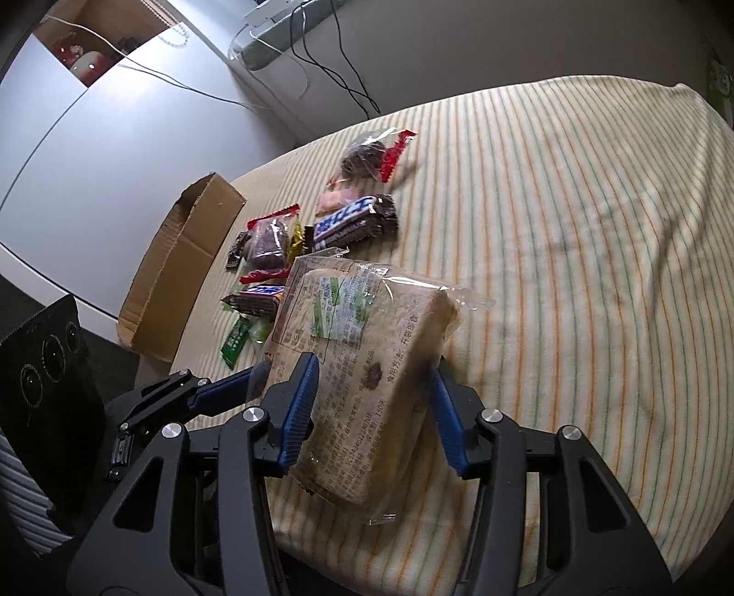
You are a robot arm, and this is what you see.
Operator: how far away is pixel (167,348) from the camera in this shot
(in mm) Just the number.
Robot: 274
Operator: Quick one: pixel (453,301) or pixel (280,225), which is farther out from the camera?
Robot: pixel (280,225)
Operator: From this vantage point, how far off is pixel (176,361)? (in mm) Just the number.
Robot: 277
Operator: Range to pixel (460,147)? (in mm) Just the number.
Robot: 203
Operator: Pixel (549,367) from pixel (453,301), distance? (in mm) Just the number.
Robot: 61
